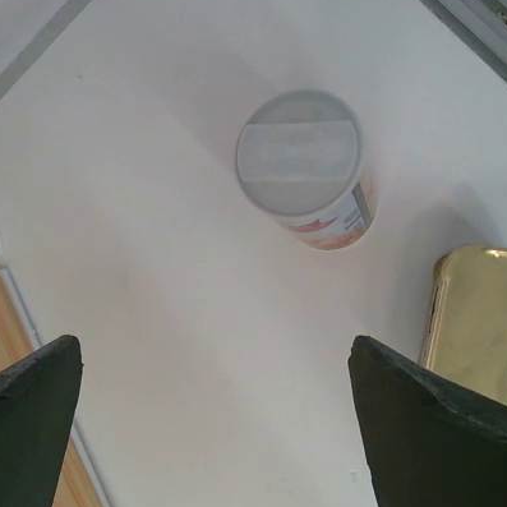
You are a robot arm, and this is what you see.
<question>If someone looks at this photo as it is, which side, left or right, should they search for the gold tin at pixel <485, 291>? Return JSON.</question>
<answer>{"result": "right"}</answer>
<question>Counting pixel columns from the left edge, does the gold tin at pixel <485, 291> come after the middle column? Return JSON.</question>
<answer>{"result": "yes"}</answer>
